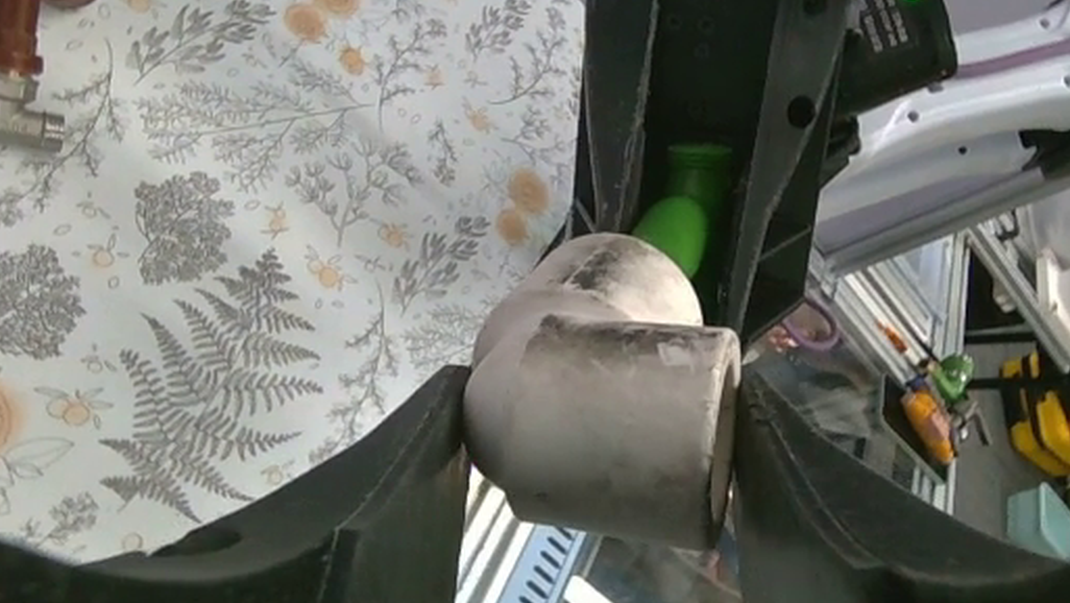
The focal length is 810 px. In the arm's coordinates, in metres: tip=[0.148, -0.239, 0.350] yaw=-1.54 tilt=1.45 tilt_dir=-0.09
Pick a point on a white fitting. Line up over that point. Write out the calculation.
White fitting: pixel (599, 405)
Going straight down, the gripper lands at: (101, 590)
Error right in the image ~ -0.022 m (as if seen from straight overhead; perspective puts the point's pixel right of the landing spot)
Error up in the image ~ -0.017 m (as if seen from straight overhead; perspective puts the point's pixel above the landing spot)
Image right, in the arm's axes = (cos(yaw), sin(yaw)) = (cos(-1.54), sin(-1.54)) = (0.031, -1.000)
Image up, in the arm's axes = (-sin(yaw), cos(yaw)) = (1.000, 0.031)
Move = error right * image right + error up * image up = -0.022 * (0.031, -1.000) + (-0.017) * (1.000, 0.031) = (-0.018, 0.021) m
Goal = tip + move = (0.148, -0.239) + (-0.018, 0.021) = (0.130, -0.218) m
Length of the move = sqrt((-0.018)**2 + 0.021**2) = 0.028 m
Lined up to begin with (within 0.02 m)? 0.028 >= 0.02, so no
